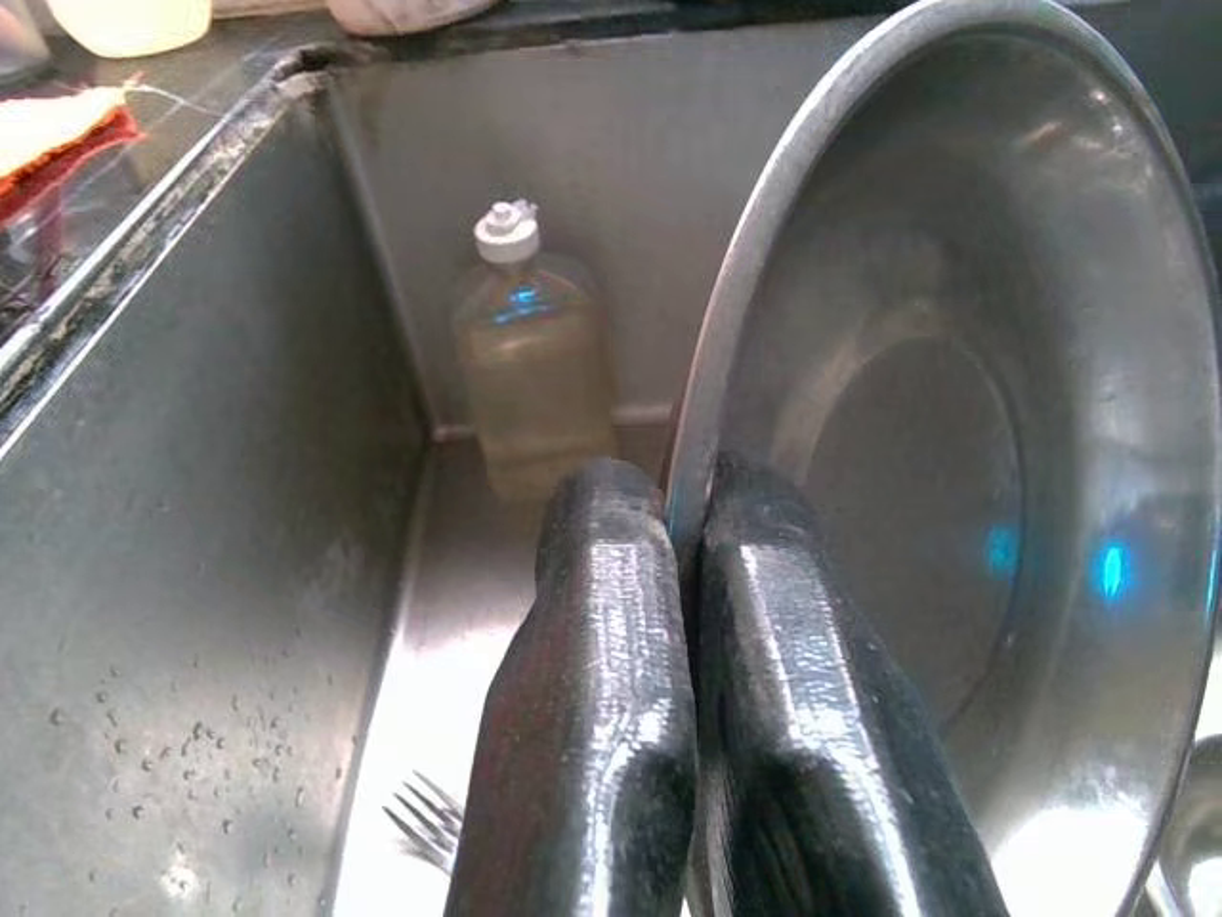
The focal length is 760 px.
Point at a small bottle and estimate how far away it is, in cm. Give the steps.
Position in the image: (527, 363)
Endpoints: (459, 366), (603, 334)
Apparent size = sqrt((603 - 459)**2 + (366 - 334)**2) = 148 px
True size ~ 7.4 cm
Distance = focal length * true size / apparent size = 760 * 7.4 / 148 = 38.0 cm
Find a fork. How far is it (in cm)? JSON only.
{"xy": [430, 833], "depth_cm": 31.5}
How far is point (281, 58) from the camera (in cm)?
33.0
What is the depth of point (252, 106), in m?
0.297
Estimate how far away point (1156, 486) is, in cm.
18.9
